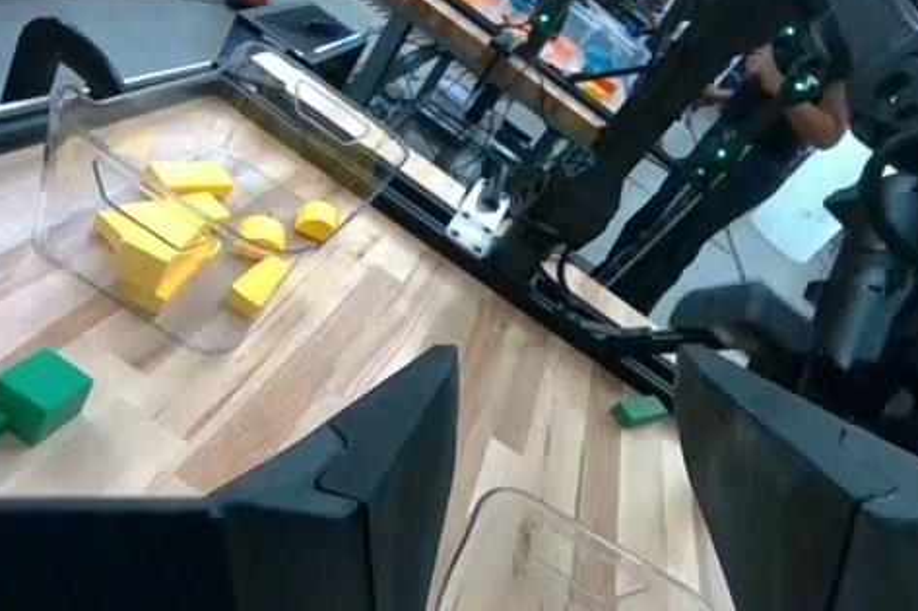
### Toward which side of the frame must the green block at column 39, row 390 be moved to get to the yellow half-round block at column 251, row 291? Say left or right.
right

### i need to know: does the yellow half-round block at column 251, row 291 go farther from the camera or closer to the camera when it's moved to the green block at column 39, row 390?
closer

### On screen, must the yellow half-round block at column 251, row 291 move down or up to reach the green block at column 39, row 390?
down

